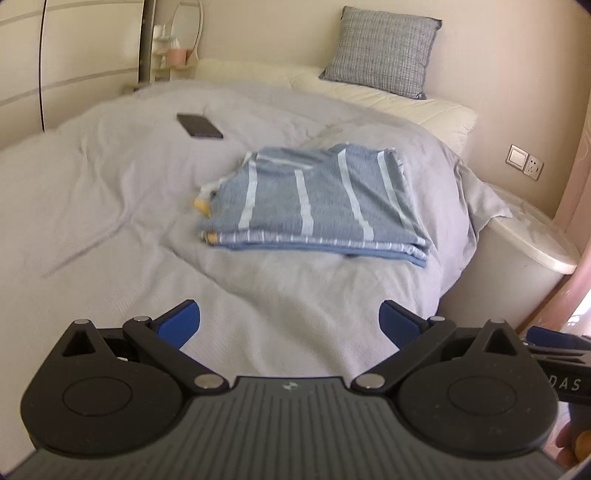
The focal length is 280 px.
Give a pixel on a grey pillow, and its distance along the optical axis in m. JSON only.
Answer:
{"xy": [380, 51], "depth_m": 0.822}

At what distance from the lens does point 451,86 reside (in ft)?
2.740

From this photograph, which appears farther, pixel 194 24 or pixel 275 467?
pixel 194 24

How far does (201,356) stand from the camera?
24.8 centimetres

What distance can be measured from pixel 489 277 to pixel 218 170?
0.776m

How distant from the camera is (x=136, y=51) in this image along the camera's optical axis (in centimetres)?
156.6

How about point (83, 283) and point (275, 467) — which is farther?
point (83, 283)

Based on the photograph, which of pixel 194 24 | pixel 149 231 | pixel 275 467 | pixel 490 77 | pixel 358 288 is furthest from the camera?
pixel 194 24

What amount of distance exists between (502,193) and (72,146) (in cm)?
142.6

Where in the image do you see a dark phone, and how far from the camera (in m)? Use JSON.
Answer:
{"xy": [199, 126], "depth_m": 0.594}

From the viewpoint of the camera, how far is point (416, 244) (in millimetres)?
370

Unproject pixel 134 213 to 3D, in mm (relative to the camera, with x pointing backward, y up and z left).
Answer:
(-426, 52, 279)

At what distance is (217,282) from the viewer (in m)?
0.325

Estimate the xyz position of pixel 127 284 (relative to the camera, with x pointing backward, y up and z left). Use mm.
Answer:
(-321, -56, 224)

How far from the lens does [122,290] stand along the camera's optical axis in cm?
31.2

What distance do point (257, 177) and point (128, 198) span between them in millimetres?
242

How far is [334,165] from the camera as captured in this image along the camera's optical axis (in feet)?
1.564

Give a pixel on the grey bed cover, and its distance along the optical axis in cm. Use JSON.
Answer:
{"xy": [110, 206], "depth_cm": 41.5}

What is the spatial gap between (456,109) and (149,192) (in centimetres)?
102.7

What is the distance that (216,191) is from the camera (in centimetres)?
46.3
